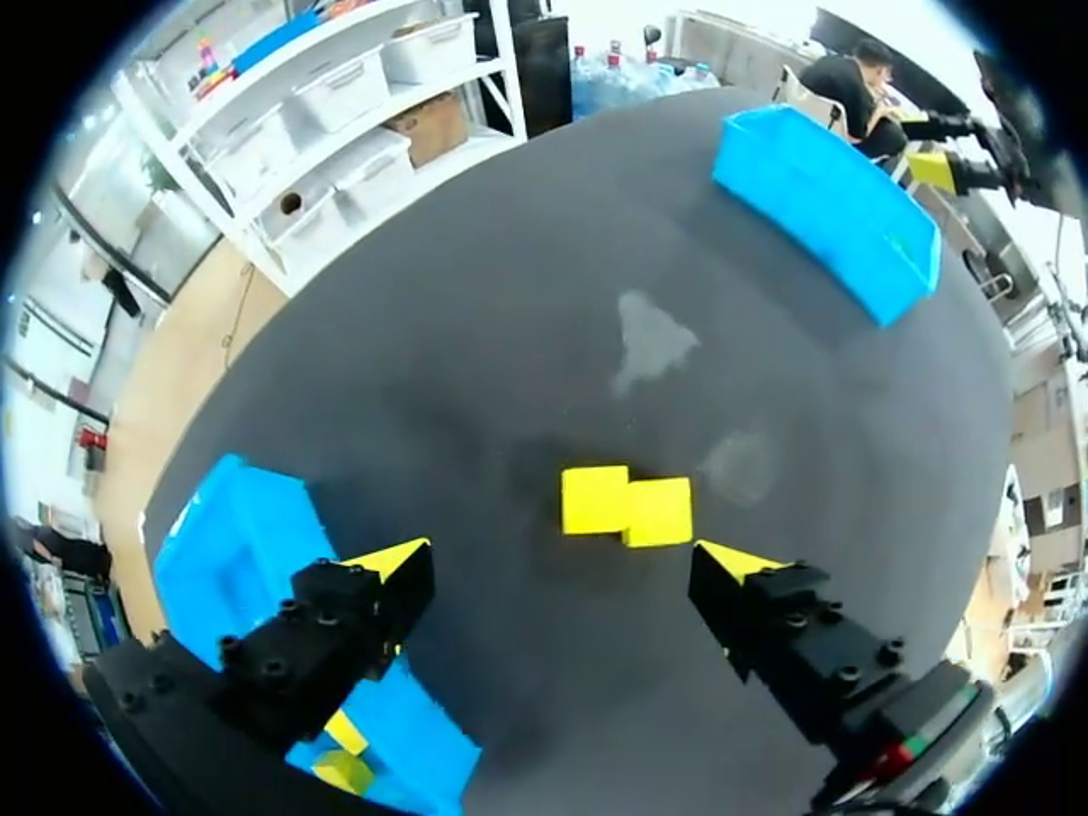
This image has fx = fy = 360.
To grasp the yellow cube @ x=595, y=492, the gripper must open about 0.030 m.
